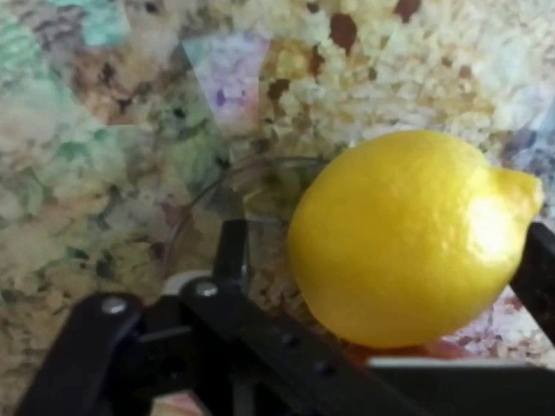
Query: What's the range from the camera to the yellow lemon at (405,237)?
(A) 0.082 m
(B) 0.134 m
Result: (B)
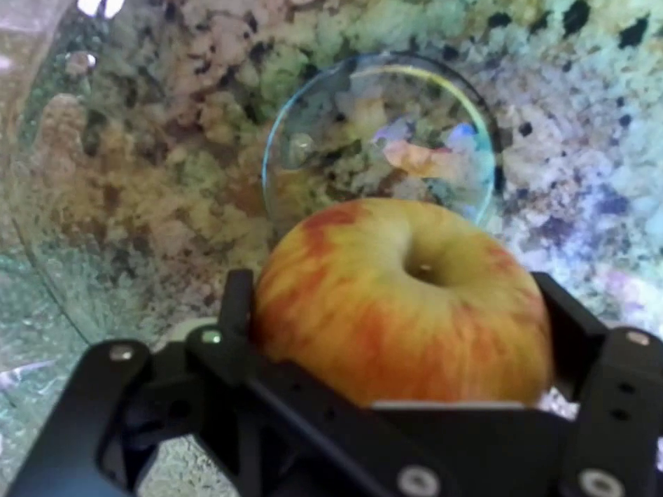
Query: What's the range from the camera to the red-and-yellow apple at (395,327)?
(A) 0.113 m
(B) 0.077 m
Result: (A)
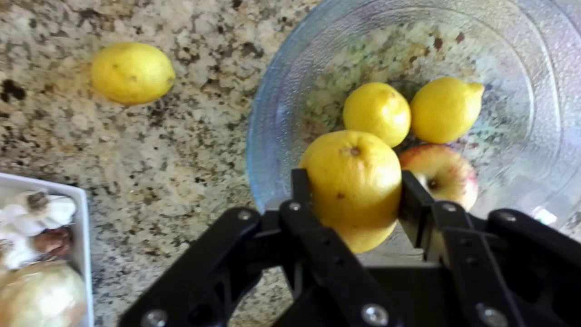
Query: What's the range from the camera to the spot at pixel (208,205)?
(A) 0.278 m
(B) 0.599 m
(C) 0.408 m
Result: (C)
